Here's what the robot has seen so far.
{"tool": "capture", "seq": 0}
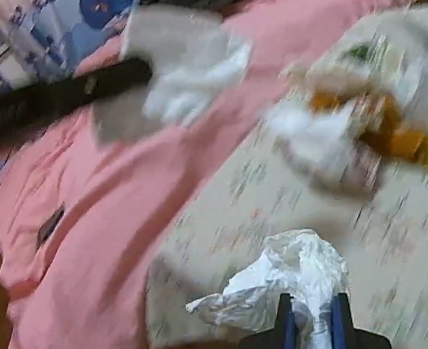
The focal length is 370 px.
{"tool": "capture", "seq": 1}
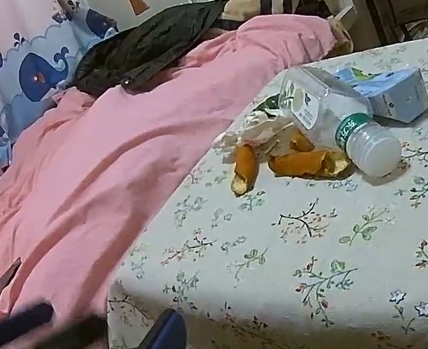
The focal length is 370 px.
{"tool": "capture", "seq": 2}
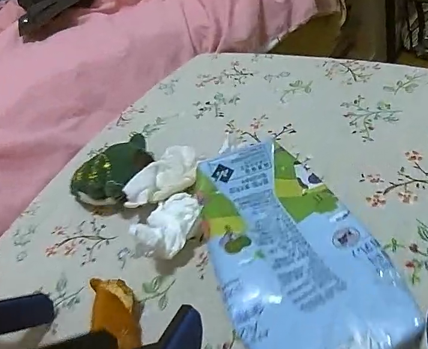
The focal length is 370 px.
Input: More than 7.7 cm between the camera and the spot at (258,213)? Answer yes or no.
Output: yes
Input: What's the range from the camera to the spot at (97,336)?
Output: approximately 14 cm
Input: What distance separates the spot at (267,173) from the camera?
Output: approximately 16 cm
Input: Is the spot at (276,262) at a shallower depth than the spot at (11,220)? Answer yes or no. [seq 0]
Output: yes
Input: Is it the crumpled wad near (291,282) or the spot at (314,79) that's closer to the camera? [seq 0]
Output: the crumpled wad near (291,282)
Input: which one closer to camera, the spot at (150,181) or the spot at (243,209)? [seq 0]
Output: the spot at (243,209)
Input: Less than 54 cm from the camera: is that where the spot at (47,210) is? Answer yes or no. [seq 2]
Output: yes
